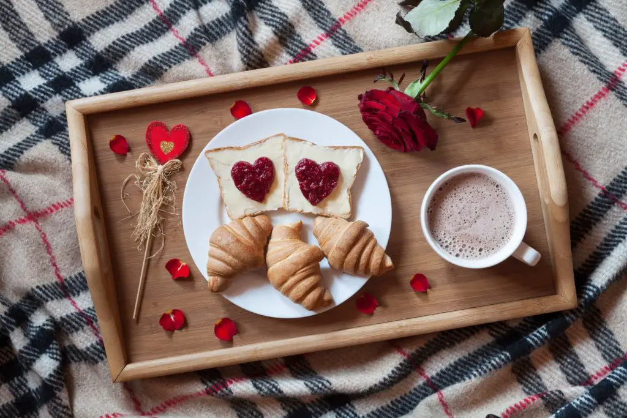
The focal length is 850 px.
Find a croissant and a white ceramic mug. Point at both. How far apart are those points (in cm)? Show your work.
Croissant: pixel (296, 267), depth ~ 82.7 cm
White ceramic mug: pixel (518, 227), depth ~ 82.7 cm
Offset across the image ~ 21.9 cm
Depth offset = 82.7 - 82.7 = 0.0 cm
Straight-line distance = sqrt(offset across the image**2 + depth offset**2) = sqrt(21.9**2 + 0.0**2) = 21.9 cm
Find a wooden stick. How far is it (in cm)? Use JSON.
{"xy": [142, 278], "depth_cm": 86.5}
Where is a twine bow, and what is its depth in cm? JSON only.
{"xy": [153, 194], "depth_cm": 85.8}
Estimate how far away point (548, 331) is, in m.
0.894
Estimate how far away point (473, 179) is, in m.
0.834
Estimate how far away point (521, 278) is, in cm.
87.1
